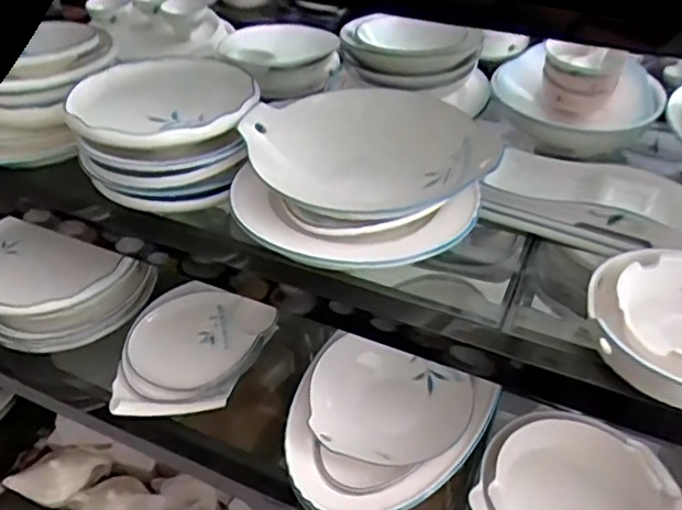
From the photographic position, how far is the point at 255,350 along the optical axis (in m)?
1.040

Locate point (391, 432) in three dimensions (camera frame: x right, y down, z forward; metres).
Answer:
(0.066, 0.235, 0.819)

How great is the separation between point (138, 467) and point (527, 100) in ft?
3.722

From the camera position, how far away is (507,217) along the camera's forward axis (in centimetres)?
80.6

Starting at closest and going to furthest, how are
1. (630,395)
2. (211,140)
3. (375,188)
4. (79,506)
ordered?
(630,395)
(211,140)
(375,188)
(79,506)

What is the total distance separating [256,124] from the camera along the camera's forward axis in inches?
29.86

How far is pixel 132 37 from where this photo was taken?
1210 millimetres

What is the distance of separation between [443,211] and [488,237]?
0.686ft

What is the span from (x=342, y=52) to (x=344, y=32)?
0.030 meters

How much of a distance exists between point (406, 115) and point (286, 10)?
7.014ft

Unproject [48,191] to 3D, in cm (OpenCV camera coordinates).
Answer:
(-42.3, -9.2, 89.9)

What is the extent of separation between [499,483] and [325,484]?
240mm

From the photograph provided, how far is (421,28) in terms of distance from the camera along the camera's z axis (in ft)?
2.567

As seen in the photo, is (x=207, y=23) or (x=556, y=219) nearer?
(x=556, y=219)

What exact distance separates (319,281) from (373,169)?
0.222 metres

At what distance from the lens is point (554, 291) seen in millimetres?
1052

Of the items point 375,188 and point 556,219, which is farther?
point 375,188

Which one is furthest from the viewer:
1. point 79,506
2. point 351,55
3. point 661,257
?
point 79,506

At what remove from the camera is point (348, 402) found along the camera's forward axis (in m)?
0.824

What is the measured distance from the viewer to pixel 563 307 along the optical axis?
3.433 ft

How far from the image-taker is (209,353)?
1038mm

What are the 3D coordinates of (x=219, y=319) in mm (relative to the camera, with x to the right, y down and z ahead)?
(-206, 109, 1051)
